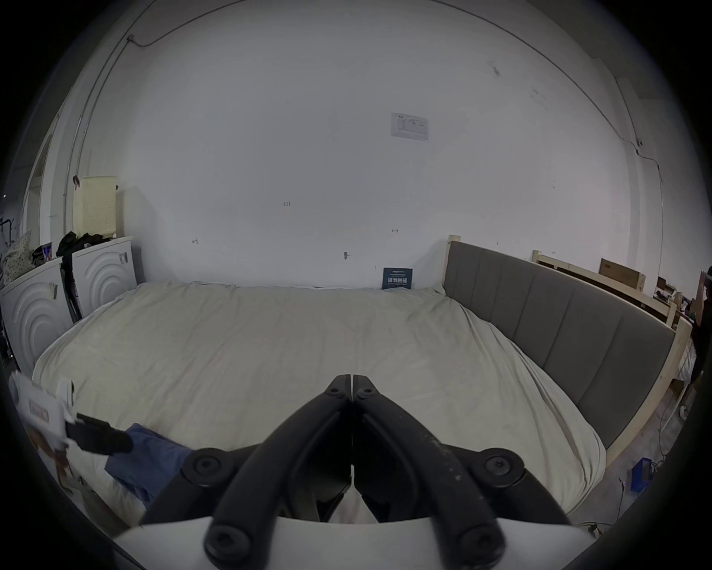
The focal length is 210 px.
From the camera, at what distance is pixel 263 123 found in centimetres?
90.3

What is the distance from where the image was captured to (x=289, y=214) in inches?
42.83

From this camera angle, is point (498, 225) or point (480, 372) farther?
point (498, 225)

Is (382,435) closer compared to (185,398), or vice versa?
(382,435)

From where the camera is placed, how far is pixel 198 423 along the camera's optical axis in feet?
0.95

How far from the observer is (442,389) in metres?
0.44

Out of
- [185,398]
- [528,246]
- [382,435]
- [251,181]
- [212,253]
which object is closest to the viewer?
[382,435]

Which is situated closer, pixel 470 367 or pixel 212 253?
pixel 470 367

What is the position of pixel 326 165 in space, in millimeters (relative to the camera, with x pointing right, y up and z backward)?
(-164, 653, -1021)

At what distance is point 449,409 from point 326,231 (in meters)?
1.01

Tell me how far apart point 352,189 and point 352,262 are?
16.18 inches

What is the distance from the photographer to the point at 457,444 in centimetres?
30.3

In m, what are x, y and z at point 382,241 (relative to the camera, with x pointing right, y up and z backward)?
(0.151, 0.253, -1.169)

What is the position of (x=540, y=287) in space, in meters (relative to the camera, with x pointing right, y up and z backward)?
(0.544, -0.005, -0.464)

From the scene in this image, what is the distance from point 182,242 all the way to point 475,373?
1.68m

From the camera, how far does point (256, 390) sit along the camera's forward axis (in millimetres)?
417

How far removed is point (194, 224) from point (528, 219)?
7.606 ft

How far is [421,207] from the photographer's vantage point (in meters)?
1.12

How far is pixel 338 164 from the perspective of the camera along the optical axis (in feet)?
3.36

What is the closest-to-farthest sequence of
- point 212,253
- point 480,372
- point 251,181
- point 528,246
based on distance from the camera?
point 480,372, point 251,181, point 212,253, point 528,246

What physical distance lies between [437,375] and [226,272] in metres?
1.26

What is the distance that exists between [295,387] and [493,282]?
30.01 inches

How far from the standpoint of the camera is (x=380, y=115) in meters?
0.94
